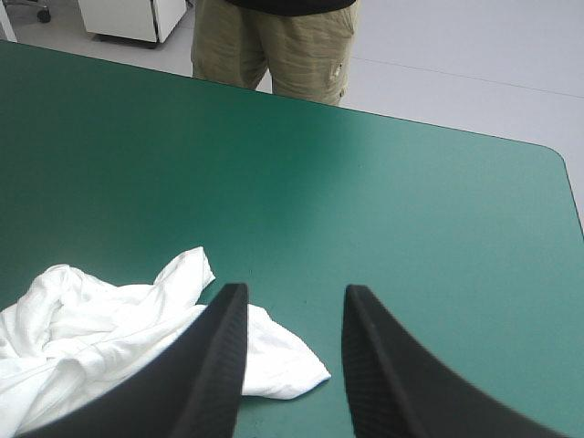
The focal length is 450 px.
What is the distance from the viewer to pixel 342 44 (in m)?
0.966

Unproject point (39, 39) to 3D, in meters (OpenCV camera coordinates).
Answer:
(-1.314, -0.827, 2.378)

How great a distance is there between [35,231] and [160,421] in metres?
0.562

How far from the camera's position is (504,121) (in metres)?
1.997

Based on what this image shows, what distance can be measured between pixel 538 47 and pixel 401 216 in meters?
2.391

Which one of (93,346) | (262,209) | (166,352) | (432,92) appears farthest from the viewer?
(432,92)

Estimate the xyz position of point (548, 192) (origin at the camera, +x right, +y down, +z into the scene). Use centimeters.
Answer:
(37.0, -0.7, 65.3)

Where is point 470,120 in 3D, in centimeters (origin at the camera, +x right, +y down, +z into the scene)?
(78.5, -33.7, 198.7)

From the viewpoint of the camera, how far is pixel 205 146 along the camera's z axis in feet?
2.211

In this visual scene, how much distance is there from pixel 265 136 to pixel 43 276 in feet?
1.172

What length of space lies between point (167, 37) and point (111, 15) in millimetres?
294

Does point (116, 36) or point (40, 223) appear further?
point (116, 36)

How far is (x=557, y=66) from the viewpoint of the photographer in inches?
93.20

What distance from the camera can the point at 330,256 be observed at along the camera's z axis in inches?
21.59

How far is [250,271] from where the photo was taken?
525mm

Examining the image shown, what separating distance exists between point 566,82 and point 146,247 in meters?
2.392

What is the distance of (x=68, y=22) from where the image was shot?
8.271 feet

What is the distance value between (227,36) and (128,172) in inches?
19.11

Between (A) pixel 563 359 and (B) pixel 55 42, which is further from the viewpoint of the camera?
(B) pixel 55 42

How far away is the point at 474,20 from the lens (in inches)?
104.84

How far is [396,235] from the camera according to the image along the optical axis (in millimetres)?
579

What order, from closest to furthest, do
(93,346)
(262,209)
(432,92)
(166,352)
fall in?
(166,352)
(93,346)
(262,209)
(432,92)

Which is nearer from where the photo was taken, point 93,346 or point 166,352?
point 166,352
